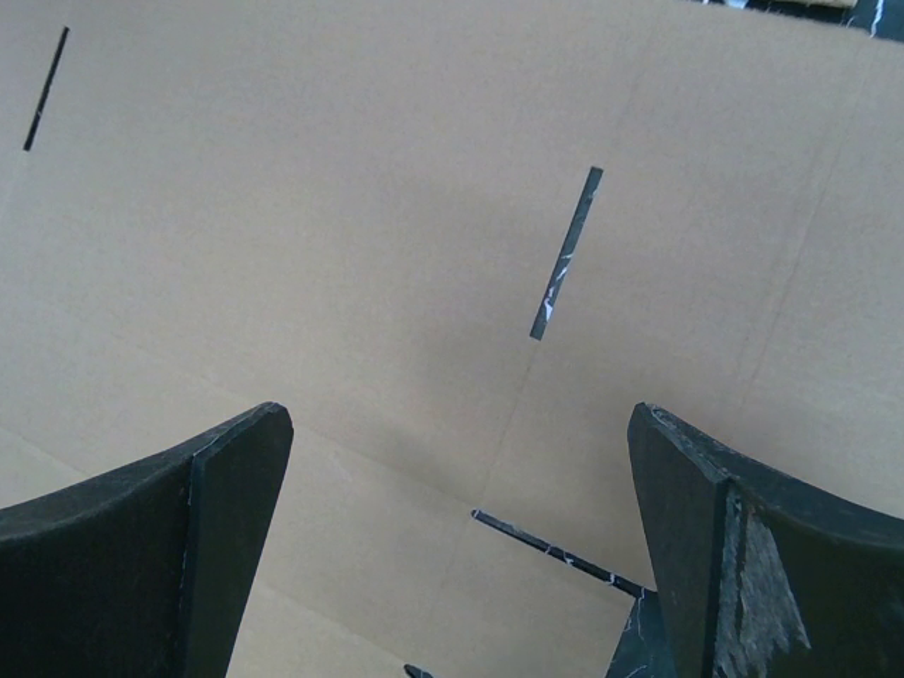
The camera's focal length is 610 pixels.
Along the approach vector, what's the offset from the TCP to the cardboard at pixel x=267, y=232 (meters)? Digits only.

0.104

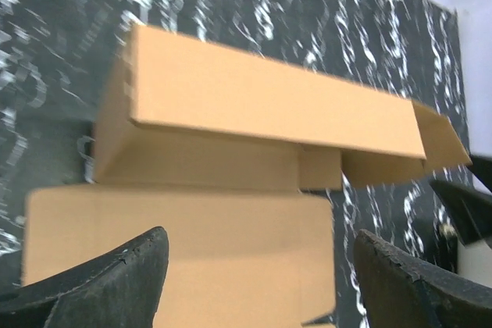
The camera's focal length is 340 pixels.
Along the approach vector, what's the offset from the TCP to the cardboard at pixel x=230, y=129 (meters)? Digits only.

0.080

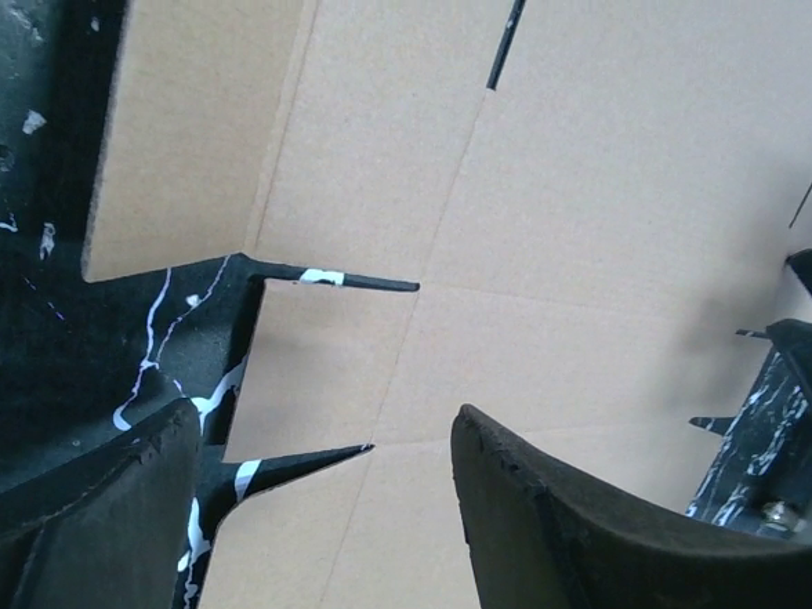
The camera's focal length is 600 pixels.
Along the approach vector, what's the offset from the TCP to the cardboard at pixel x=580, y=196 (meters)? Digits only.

0.093

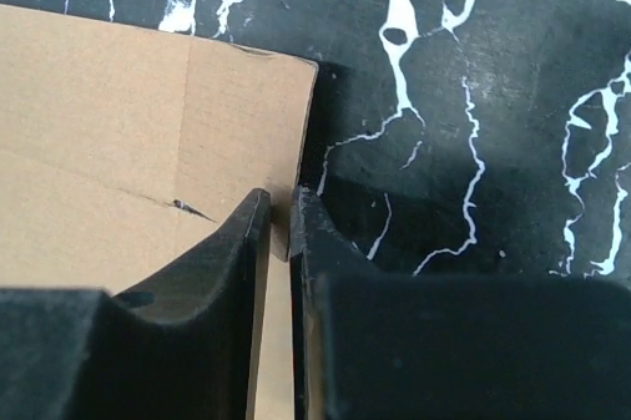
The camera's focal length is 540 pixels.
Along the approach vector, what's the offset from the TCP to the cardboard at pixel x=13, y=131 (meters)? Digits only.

0.063

